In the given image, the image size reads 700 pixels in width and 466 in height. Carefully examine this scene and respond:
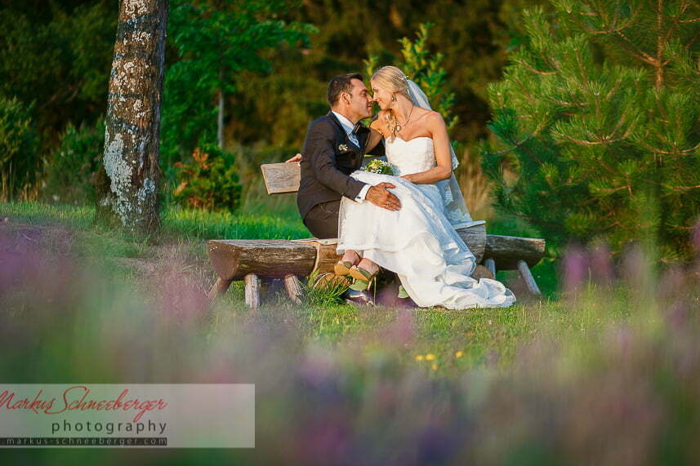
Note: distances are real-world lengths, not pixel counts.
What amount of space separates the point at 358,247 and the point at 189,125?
13.4m

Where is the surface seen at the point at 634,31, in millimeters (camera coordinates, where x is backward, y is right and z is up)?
(-12223, 2156, 1530)

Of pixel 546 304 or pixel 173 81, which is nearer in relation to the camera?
pixel 546 304

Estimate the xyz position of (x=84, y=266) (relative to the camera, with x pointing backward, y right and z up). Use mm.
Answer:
(-8271, -1362, -172)

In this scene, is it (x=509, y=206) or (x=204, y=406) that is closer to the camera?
(x=204, y=406)

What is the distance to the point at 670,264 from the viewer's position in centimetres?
1250

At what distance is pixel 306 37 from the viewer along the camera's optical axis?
2606 cm

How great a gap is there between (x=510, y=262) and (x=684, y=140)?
1944mm

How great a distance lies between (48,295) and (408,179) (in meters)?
4.61

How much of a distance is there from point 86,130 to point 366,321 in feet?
36.8

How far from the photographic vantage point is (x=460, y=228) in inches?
444

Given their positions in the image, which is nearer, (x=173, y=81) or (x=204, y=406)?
(x=204, y=406)

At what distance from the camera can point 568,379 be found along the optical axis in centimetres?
509

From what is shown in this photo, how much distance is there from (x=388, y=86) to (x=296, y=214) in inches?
378

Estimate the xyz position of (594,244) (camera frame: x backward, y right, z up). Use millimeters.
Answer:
(-12615, 1910, -89)

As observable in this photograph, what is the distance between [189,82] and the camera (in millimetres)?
23465

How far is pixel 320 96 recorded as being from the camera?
37.3m

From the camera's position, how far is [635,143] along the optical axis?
1127cm

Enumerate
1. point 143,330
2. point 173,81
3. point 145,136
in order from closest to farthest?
1. point 143,330
2. point 145,136
3. point 173,81

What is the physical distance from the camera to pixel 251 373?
5065mm

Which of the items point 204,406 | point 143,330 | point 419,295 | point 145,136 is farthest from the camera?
point 145,136

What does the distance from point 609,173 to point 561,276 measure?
1.80 meters

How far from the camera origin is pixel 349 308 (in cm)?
1003
